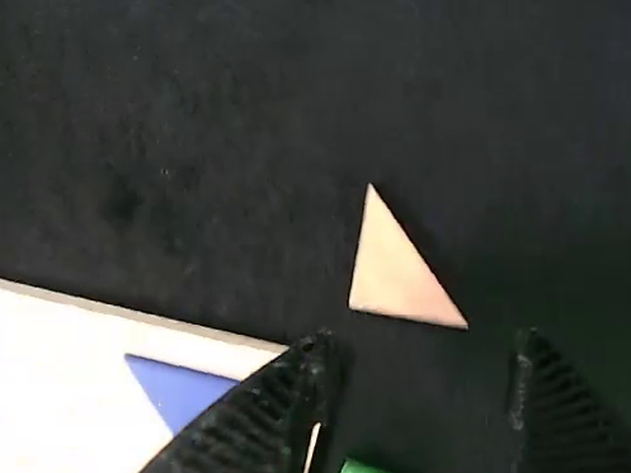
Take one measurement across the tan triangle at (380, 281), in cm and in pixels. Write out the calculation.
Real size ≈ 2.6 cm
Endpoints: (348, 304), (421, 254)
Size in pixels = √((421 - 348)² + (304 - 254)²) = 88 px
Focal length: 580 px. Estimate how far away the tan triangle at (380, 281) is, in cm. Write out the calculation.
Distance from the camera = focal length × real size / size in pixels = 580 × 2.6 / 88 = 17.1 cm
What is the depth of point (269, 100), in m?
0.167
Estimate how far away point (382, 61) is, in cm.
16.7
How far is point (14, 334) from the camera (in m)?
0.169
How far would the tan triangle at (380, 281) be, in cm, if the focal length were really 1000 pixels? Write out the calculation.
Distance from the camera = focal length × real size / size in pixels = 1000 × 2.6 / 88 = 29.5 cm
